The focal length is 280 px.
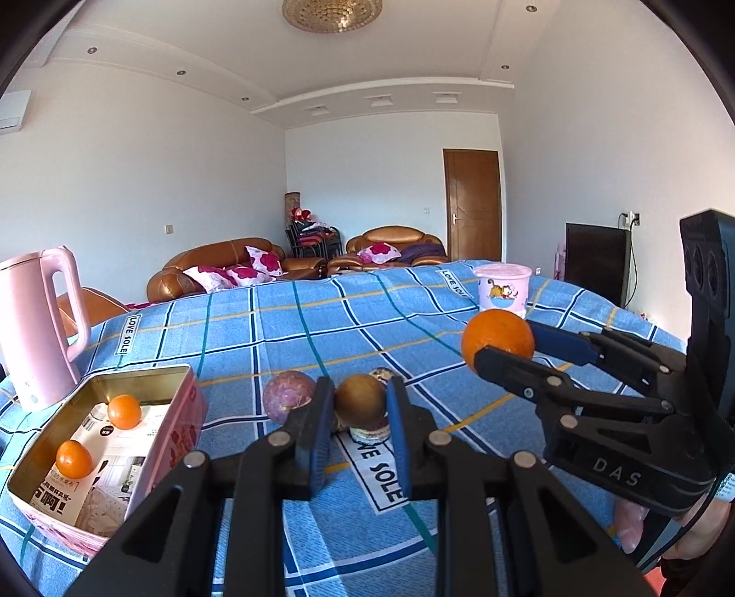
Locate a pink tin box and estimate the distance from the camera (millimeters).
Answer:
[177,427], 166 millimeters

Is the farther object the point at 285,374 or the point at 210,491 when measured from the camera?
the point at 285,374

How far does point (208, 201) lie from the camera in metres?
2.692

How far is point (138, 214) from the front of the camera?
1.836 meters

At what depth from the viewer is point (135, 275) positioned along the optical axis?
1887 mm

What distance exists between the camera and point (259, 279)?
101.45 inches

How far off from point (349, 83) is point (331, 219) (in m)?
2.181

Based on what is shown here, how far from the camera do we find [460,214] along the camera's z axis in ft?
12.835

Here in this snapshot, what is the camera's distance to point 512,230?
142.96 inches

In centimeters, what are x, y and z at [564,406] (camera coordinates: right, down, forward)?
(8.4, 3.7, 8.8)

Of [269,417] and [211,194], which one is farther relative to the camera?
[211,194]

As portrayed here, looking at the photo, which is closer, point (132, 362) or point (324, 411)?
point (324, 411)

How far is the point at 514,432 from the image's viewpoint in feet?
0.610

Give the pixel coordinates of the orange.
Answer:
(499, 340)

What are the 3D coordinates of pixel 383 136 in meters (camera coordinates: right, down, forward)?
(0.370, -2.778, 3.744)

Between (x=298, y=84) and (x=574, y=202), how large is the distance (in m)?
3.470

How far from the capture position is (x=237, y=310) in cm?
42.9

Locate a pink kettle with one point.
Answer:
(36,322)

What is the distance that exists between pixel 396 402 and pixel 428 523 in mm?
97

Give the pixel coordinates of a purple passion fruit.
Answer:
(288, 402)

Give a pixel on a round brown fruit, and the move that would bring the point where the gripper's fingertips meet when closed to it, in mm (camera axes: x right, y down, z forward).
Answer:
(359, 401), offset (0, 3, -13)

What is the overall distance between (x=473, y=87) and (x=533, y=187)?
5.074 ft

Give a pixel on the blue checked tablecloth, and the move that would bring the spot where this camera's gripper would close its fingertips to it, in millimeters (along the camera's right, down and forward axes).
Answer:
(285, 331), offset (-107, -10, 266)
